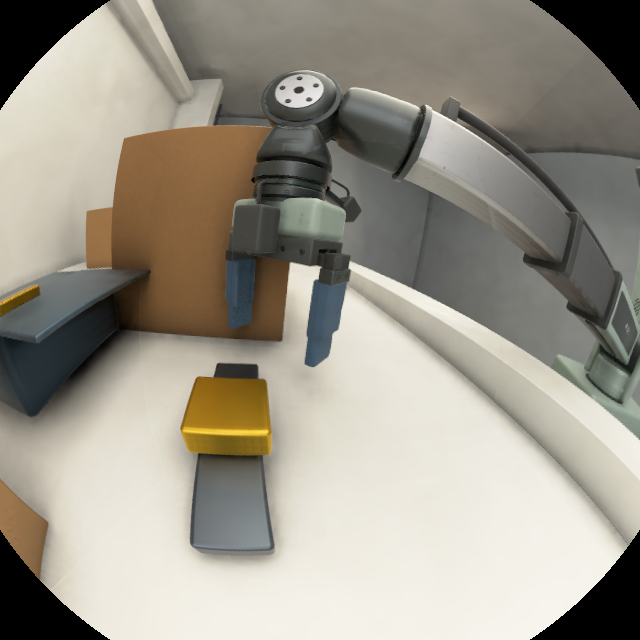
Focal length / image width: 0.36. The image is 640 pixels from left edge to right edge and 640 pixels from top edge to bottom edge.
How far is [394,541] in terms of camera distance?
81 millimetres

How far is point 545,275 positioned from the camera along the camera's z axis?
0.657 ft

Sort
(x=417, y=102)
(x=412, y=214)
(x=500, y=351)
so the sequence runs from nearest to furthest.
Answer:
(x=500, y=351) < (x=417, y=102) < (x=412, y=214)

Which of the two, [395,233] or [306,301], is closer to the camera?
[306,301]

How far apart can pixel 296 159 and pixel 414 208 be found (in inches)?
132.68

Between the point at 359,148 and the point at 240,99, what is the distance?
105.59 inches

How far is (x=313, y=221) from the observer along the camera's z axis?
0.149m

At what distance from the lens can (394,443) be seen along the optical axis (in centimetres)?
15.6

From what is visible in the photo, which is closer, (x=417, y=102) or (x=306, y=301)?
(x=306, y=301)

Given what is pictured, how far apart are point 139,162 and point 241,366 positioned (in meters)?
0.272

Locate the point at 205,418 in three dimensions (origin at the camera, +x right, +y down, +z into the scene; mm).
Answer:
(-61, 53, 105)

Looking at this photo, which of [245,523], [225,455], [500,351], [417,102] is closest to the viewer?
[245,523]

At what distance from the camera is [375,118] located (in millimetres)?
123

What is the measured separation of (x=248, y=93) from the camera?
1406mm

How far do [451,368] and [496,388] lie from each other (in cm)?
7.7

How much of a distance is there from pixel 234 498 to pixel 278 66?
232.2 cm

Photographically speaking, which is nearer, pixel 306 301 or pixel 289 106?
pixel 289 106

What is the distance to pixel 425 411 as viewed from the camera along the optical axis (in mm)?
195

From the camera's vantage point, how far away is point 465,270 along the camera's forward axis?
2.326m

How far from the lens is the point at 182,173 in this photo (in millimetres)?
189

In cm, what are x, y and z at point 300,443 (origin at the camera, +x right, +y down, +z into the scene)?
(-1.4, 8.8, 14.9)

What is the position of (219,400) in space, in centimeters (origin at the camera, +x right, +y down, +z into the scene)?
(-5.9, 4.7, 12.0)

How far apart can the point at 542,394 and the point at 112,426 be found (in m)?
0.388
